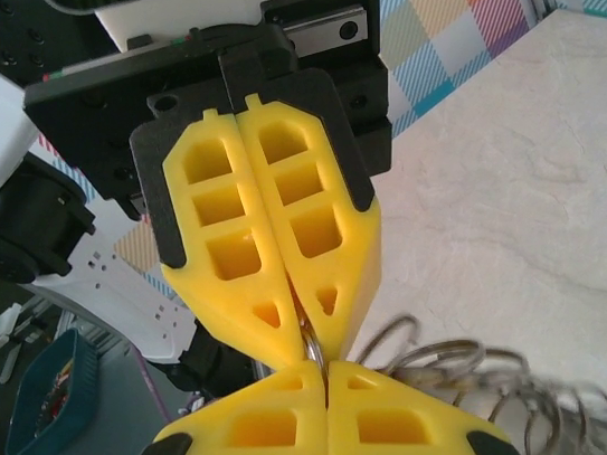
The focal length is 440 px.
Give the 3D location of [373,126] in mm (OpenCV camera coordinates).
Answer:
(25, -36, 155)

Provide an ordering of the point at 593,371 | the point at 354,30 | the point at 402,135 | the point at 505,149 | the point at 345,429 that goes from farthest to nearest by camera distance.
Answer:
the point at 402,135, the point at 505,149, the point at 593,371, the point at 354,30, the point at 345,429

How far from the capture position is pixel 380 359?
52.9 cm

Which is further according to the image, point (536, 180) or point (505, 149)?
point (505, 149)

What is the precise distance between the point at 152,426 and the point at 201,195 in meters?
0.72

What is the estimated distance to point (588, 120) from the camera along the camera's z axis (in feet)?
1.80

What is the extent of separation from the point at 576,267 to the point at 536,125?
241 mm

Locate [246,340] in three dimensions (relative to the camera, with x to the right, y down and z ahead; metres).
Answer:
(-0.012, 0.025, 0.097)

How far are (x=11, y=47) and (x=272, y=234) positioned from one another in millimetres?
177

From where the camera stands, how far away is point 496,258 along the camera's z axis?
0.51m

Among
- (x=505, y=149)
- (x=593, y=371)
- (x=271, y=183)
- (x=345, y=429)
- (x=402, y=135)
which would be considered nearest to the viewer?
(x=345, y=429)

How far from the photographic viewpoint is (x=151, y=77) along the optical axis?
0.12m

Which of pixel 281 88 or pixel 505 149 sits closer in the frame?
pixel 281 88

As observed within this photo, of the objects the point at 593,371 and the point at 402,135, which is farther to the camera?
the point at 402,135

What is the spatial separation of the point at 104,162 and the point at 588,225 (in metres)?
0.50

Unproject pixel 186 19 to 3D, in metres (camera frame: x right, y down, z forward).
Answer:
(-0.032, -0.057, 0.119)

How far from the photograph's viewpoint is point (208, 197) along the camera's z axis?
101mm

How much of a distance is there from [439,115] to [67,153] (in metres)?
0.71

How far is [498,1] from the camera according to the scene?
76.0 centimetres

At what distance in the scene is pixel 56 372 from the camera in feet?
3.11

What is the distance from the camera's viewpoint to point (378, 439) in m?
0.07

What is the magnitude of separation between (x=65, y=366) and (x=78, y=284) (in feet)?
2.09

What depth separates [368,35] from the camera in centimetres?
13.6
